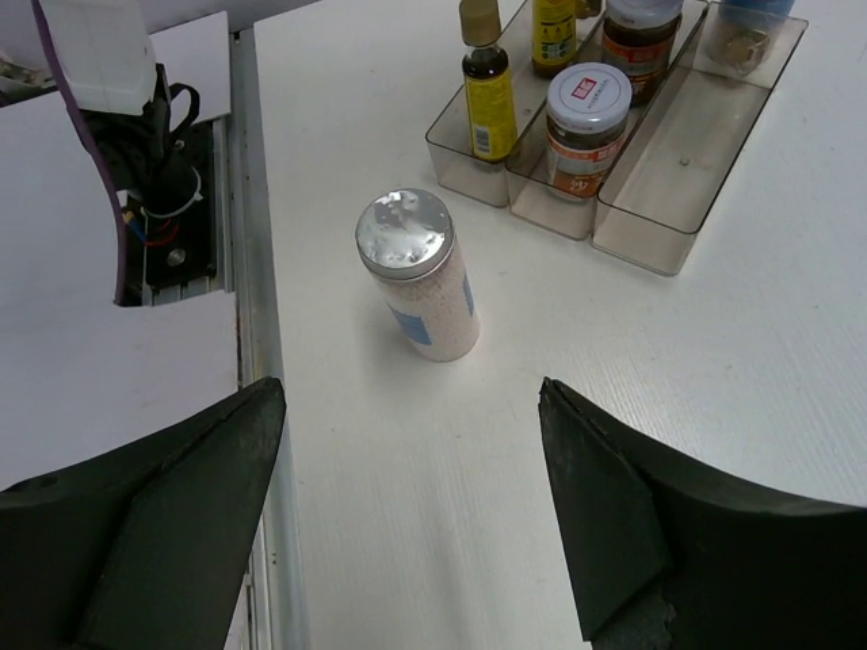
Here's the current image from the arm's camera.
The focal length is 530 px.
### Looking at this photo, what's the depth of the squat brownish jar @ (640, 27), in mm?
Approx. 425 millimeters

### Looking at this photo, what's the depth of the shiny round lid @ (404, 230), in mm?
Approx. 309 millimeters

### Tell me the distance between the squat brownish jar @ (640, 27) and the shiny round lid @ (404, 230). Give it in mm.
Approx. 287 millimeters

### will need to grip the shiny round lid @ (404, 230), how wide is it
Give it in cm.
Approx. 5.5 centimeters

